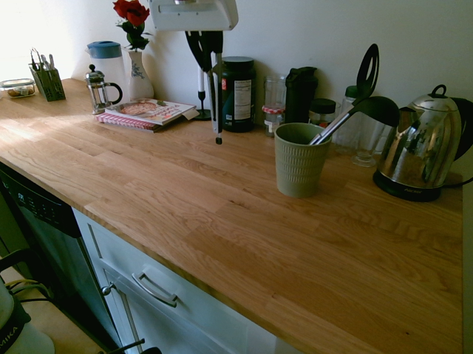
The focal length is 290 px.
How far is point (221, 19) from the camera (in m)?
0.596
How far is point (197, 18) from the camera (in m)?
0.614
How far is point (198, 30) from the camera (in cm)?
64.4
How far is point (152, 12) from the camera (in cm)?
64.7
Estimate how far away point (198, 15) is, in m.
0.609
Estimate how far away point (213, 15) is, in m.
0.596
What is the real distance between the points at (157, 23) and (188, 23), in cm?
8.2
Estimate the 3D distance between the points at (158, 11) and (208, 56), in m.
0.142
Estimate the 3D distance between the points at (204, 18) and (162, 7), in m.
0.102
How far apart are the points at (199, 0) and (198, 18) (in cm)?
3.6
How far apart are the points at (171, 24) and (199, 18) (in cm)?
7.5
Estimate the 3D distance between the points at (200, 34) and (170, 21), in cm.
7.3
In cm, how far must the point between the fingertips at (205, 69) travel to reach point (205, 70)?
1.3
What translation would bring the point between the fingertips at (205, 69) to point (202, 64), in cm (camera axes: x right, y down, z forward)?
-0.7, -0.6, -1.8
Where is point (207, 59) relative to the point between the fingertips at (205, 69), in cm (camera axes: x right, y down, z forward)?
0.6, -1.5, -2.5
